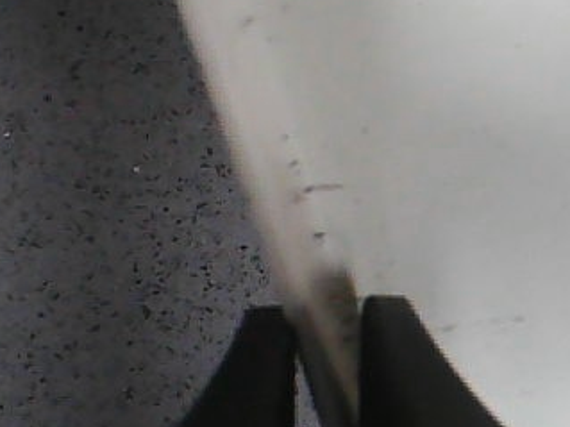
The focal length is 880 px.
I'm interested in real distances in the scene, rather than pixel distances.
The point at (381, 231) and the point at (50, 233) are 0.179 meters apart.
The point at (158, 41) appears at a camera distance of 0.283 meters.
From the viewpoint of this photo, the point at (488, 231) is 0.130 meters away.
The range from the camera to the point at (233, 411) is 0.088 meters.
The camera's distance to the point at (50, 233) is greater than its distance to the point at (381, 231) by 0.155 meters.
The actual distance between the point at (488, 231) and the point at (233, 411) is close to 0.058 meters.
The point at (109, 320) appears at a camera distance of 0.284 meters.
